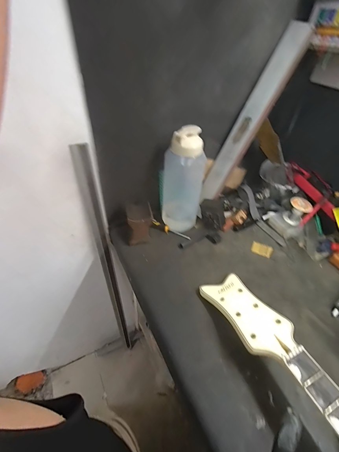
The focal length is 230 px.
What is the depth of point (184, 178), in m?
0.53
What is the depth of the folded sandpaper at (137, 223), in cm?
57.3
